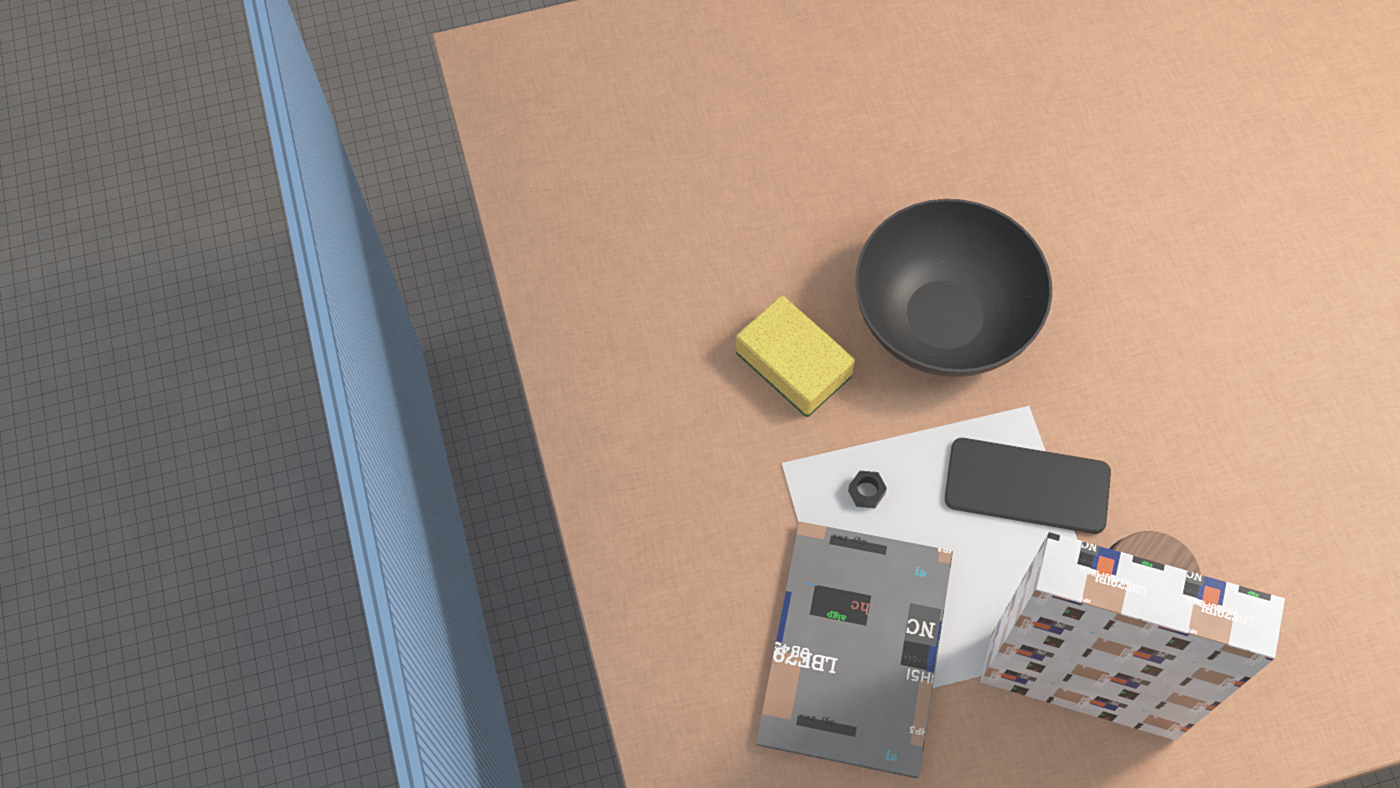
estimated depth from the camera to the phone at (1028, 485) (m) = 1.6
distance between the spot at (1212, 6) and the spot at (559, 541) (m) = 1.2
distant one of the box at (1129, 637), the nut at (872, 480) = nut
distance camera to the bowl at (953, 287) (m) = 1.7
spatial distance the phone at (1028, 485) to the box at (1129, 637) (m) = 0.3
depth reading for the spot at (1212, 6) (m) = 1.8
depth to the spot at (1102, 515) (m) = 1.6
